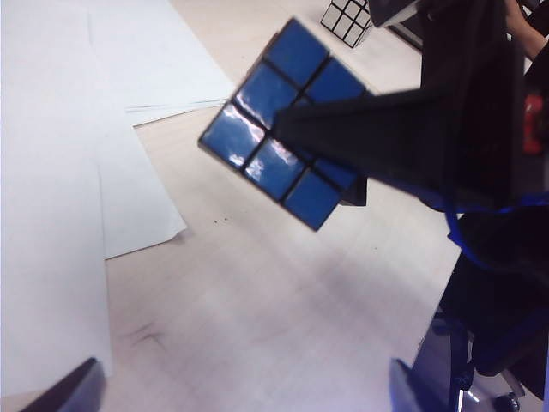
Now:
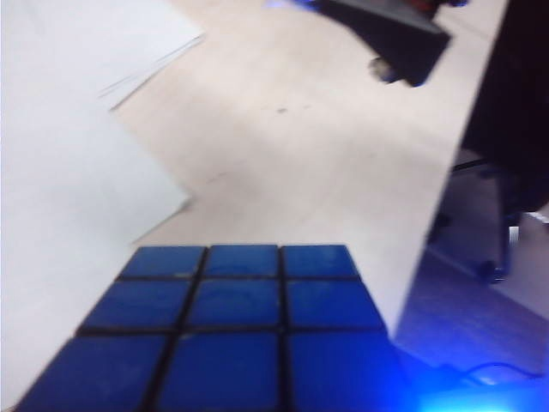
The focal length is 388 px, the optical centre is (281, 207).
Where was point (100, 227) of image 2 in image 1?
[80, 230]
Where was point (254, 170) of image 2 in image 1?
[259, 225]
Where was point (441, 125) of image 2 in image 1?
[439, 242]
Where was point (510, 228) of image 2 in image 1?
[461, 392]
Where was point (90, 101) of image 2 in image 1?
[115, 112]
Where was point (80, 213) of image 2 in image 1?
[63, 208]
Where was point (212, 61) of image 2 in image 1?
hidden
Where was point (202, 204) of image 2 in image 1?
[197, 241]
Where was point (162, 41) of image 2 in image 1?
[200, 90]
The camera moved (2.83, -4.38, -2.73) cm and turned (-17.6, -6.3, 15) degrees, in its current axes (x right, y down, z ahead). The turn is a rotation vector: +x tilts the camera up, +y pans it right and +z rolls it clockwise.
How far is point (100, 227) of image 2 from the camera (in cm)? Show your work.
Same point in image 1: (80, 230)
Lens distortion: small
Without the rotation = (80, 230) rotated by (17.6, 6.3, -15) degrees = (126, 157)
Disparity in y = 157 − 227 = -70 px
Pixels from centre = 157 − 207 = -50 px
Depth = (focal length × move down − pixels from centre × move ahead) / disparity = (388 × (-4.38) − (-50) × (-2.73)) / (-70) = (-1699.44 − 136.5) / (-70) = -1835.94 / (-70) = 26.2 cm
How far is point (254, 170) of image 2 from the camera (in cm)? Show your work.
Same point in image 1: (259, 225)
Lens distortion: small
Without the rotation = (259, 225) rotated by (17.6, 6.3, -15) degrees = (291, 104)
Disparity in y = 104 − 170 = -66 px
Pixels from centre = 104 − 207 = -103 px
Depth = (focal length × move down − pixels from centre × move ahead) / disparity = (388 × (-4.38) − (-103) × (-2.73)) / (-66) = (-1699.44 − 281.19) / (-66) = -1980.63 / (-66) = 30.0 cm
